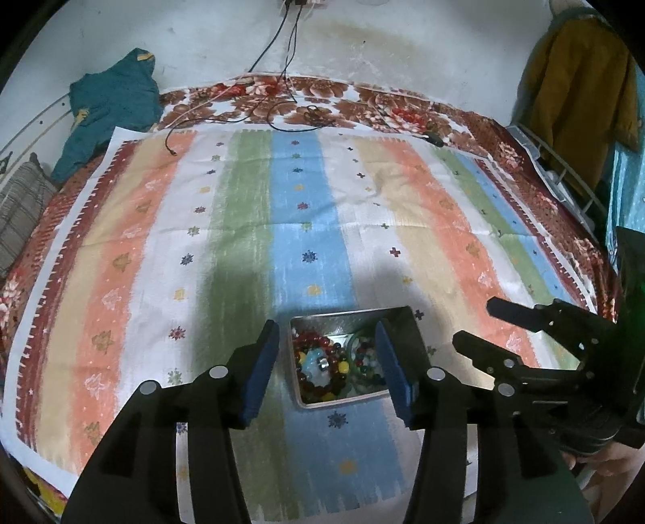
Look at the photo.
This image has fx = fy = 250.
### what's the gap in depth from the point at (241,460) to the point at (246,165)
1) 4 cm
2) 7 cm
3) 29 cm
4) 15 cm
3

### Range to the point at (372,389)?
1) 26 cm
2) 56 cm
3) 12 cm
1

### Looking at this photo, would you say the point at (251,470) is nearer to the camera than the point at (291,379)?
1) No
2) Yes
2

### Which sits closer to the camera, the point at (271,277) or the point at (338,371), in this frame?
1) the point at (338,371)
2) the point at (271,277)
1

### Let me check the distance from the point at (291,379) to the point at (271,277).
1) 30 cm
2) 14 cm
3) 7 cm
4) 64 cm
2

